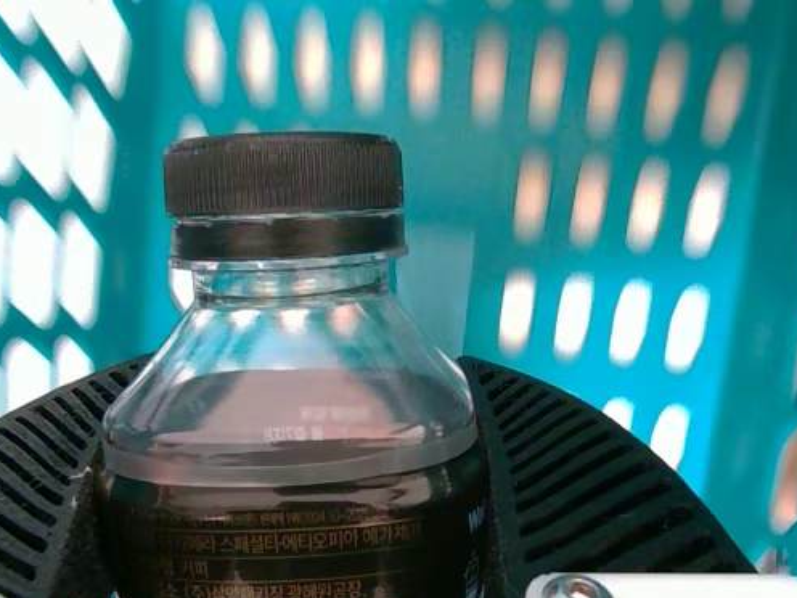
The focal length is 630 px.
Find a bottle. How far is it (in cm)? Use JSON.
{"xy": [291, 486], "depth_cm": 8.4}
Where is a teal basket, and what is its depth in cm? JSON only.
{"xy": [633, 172], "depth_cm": 19.2}
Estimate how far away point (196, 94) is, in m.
0.199
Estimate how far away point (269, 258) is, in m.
0.091
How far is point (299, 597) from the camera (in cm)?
8.4
